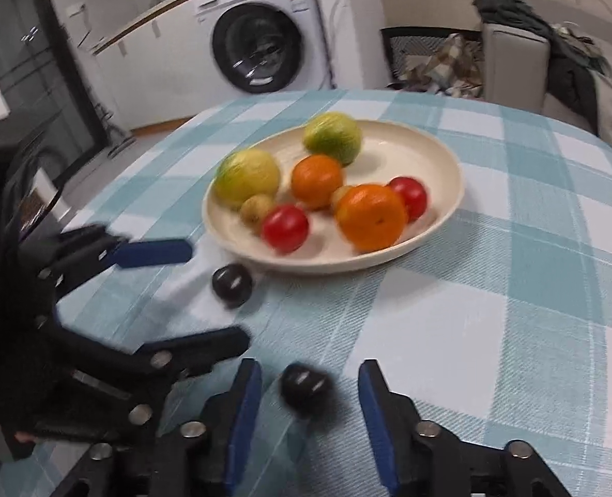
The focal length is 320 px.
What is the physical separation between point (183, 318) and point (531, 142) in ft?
1.26

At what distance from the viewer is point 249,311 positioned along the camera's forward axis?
0.19 m

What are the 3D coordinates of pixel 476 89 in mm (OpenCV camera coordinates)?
(800, -797, 1231)

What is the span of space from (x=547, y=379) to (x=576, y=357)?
2.6cm

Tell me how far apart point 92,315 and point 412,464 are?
256 millimetres

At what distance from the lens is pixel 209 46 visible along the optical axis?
52.25 inches

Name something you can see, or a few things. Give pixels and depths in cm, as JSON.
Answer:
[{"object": "cream plate", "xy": [452, 162], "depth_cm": 21.7}, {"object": "washing machine", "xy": [263, 49], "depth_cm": 138.4}]

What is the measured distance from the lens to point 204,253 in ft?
0.77

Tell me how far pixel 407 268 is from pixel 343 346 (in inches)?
2.53

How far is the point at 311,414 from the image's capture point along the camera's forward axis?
133 millimetres

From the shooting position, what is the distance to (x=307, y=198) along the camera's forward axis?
0.22 m

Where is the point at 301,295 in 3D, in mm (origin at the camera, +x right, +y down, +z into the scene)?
(-3, 28, 188)

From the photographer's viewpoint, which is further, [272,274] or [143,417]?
[272,274]

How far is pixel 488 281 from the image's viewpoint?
16.7 cm

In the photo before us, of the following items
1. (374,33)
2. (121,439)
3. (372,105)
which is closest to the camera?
(121,439)

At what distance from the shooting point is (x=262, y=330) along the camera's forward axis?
0.17 m

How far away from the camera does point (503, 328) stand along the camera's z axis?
144 mm

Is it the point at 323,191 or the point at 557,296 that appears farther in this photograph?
the point at 323,191
